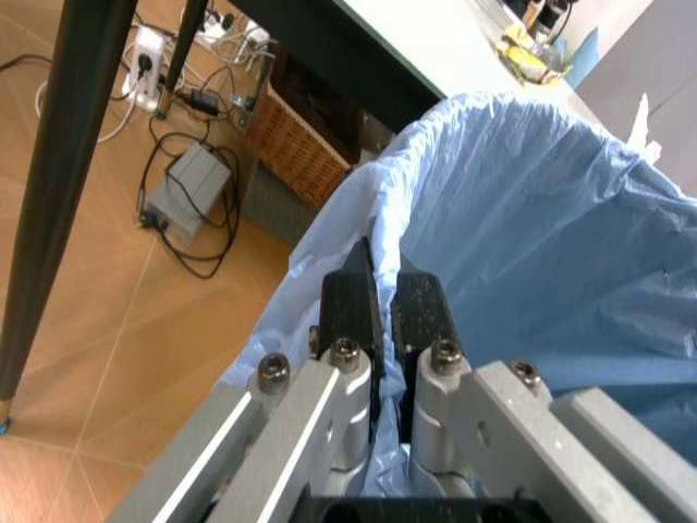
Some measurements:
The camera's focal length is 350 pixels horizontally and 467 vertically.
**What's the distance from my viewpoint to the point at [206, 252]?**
~99.8 cm.

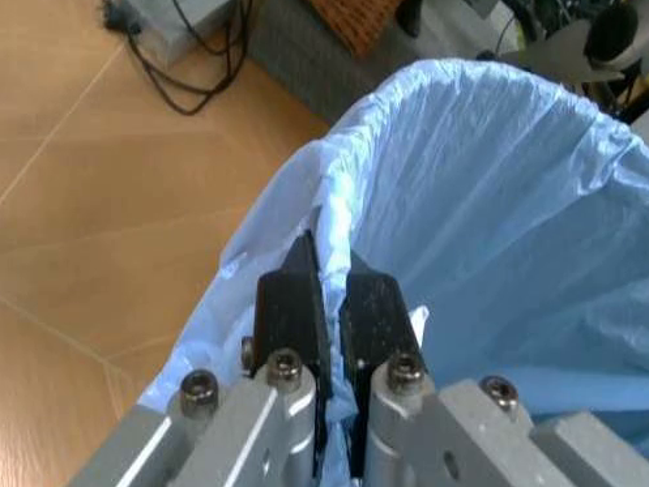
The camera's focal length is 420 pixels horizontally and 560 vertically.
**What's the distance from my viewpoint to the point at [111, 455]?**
~7.4 cm.

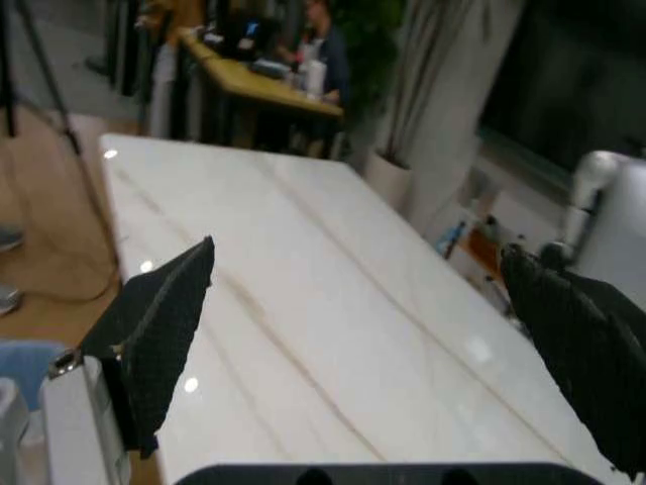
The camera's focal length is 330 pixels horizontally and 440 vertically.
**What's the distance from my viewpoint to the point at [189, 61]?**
~221.0 cm.

